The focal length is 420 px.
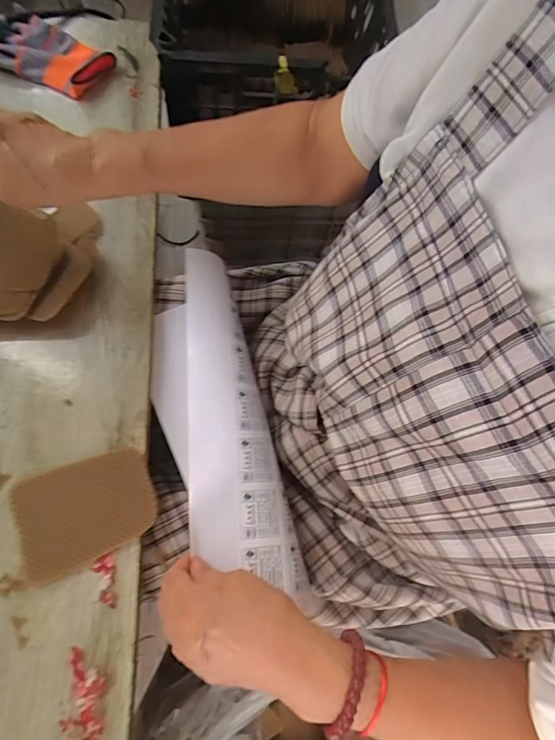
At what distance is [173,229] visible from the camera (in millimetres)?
1026

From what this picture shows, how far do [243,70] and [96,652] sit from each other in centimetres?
66.2

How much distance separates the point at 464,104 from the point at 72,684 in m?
0.507

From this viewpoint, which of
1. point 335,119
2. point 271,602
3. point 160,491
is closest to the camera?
point 271,602

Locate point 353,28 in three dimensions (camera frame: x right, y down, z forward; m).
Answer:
(0.132, -0.592, 0.709)

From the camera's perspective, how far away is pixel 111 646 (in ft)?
1.199

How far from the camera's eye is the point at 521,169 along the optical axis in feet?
0.655

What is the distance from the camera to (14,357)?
430mm

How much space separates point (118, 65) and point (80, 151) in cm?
30.6

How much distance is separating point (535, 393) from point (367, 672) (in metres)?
0.207

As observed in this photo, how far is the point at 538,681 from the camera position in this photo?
247mm

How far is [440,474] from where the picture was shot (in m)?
0.227

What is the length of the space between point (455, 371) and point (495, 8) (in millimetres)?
175

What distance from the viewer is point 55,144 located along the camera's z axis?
0.326m

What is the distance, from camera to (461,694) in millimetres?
277

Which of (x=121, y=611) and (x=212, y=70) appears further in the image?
(x=212, y=70)

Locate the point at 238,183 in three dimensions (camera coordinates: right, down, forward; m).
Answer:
(-0.036, -0.171, 0.378)

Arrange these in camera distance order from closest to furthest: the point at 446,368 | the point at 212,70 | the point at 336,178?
the point at 446,368 < the point at 336,178 < the point at 212,70

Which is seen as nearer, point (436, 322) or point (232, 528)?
point (436, 322)

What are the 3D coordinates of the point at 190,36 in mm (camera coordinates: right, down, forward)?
(-153, -584, 713)

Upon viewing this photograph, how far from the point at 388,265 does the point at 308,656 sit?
9.88 inches

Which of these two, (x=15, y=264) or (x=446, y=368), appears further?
(x=15, y=264)

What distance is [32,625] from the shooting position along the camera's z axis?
0.368m
